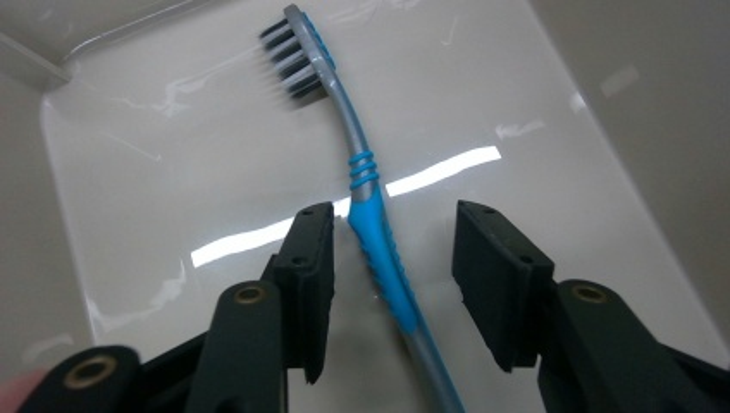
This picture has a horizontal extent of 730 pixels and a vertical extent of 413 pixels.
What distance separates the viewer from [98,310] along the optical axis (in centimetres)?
11.8

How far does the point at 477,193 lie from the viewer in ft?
0.38

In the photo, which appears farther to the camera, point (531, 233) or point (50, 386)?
point (531, 233)

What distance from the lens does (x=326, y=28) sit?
0.426ft

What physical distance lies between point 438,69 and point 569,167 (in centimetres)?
5.3

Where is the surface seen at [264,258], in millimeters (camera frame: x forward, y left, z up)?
(117, 31, -16)

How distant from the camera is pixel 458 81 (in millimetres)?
124

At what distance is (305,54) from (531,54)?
7.5 cm

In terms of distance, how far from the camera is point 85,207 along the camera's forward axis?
0.12m

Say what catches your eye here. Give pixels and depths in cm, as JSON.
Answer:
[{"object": "blue-and-grey toothbrush", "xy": [372, 207], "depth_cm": 10.5}]

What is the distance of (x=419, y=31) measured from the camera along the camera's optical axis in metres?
0.13

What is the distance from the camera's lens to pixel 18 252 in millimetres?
106

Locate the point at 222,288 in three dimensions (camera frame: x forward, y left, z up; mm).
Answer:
(117, 44, -25)

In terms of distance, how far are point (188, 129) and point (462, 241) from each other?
0.322 ft

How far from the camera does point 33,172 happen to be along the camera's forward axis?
0.12m

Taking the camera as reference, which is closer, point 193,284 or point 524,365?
point 524,365

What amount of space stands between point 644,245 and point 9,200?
18.9cm

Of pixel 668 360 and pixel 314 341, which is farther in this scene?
pixel 314 341
